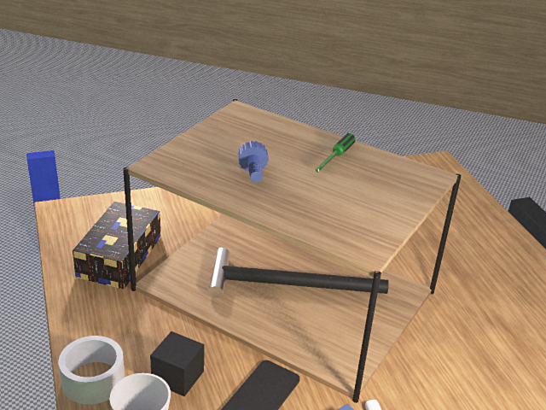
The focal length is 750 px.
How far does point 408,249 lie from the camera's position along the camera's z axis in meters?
1.46

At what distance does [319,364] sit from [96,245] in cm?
44.7

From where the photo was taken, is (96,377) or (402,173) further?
(402,173)

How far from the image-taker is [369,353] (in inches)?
47.71

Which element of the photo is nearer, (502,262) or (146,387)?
(146,387)

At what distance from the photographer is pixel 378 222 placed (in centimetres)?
109.6

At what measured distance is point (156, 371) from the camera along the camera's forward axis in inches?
44.35

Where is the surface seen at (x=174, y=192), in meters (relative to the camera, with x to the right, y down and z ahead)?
(-0.152, -0.019, 1.145)

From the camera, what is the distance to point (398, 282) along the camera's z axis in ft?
4.48

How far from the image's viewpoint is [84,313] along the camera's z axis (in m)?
1.26

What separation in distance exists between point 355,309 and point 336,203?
25.2 centimetres

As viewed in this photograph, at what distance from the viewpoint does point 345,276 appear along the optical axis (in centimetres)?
133.3

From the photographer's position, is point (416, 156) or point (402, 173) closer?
point (402, 173)

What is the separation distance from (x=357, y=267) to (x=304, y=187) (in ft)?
0.65

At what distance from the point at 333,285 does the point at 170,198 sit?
1.420ft

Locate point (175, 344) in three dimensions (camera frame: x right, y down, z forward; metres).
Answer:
(-0.149, 0.213, 1.135)

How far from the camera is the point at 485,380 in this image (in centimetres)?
119.0
